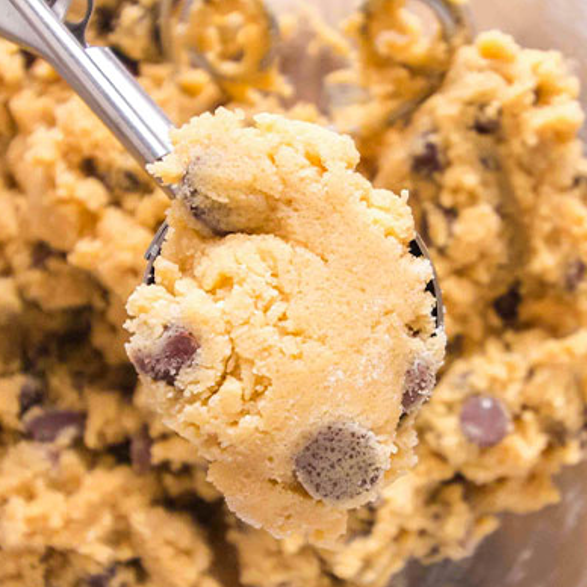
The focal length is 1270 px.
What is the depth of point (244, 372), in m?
0.17
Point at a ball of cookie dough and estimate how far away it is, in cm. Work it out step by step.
Location: (286, 321)
Endpoints: (253, 118), (323, 539)
Size in pixels = √((323 − 253)² + (539 − 118)²) = 427 px
Real size ≈ 5.9 cm
Depth = focal length × real size ÷ size in pixels = 1270 × 5.9 ÷ 427 = 17.5 cm
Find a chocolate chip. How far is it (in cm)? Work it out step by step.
Location: (339, 463)
Endpoints: (297, 477), (378, 450)
Size in pixels = √((378 − 297)² + (477 − 450)²) = 85 px
Real size ≈ 1.2 cm
Depth = focal length × real size ÷ size in pixels = 1270 × 1.2 ÷ 85 = 17.9 cm
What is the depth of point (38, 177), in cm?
21.3
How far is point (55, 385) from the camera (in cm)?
22.6
